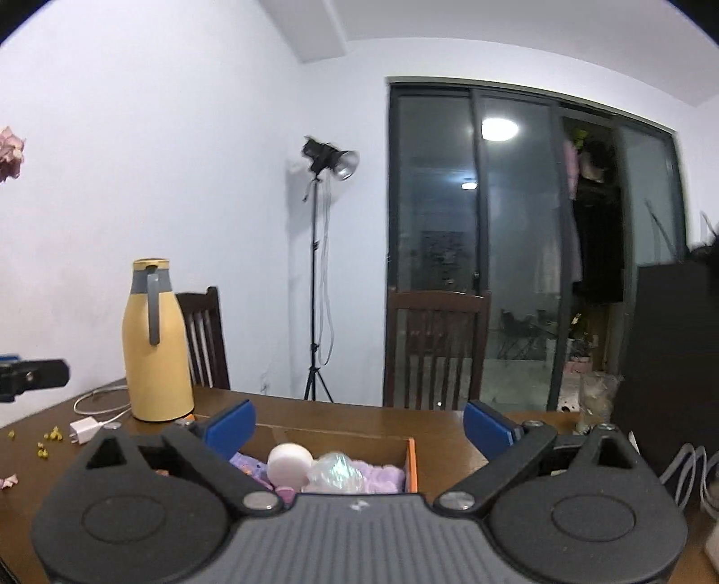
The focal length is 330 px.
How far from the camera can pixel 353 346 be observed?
202.4cm

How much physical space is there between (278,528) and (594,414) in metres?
0.648

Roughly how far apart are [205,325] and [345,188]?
121.2 centimetres

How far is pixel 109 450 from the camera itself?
6.7 cm

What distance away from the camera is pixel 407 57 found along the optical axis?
66.62 inches

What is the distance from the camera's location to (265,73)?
137.7 centimetres

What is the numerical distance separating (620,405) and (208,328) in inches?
50.44

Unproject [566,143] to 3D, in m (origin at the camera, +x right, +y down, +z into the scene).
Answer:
(1.518, -1.340, 1.844)

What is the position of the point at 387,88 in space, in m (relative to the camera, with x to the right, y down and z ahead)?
(0.171, -1.537, 1.764)

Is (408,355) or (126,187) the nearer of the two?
(126,187)

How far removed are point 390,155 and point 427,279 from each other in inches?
32.40

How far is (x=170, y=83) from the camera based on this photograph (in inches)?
30.31

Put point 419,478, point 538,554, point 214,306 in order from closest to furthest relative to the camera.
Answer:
point 538,554, point 419,478, point 214,306

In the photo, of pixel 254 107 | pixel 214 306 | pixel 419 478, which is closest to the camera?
pixel 419 478

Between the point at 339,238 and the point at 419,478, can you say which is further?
the point at 339,238

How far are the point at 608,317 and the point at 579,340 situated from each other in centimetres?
32.1

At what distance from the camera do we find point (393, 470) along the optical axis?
381mm

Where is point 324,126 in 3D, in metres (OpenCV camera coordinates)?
(-0.232, -1.275, 1.863)

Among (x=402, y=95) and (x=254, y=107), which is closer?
(x=254, y=107)

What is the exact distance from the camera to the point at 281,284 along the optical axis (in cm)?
194.8

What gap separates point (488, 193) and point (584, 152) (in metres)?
1.321

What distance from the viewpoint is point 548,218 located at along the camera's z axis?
1.816 metres

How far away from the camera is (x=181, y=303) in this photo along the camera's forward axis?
101.8cm
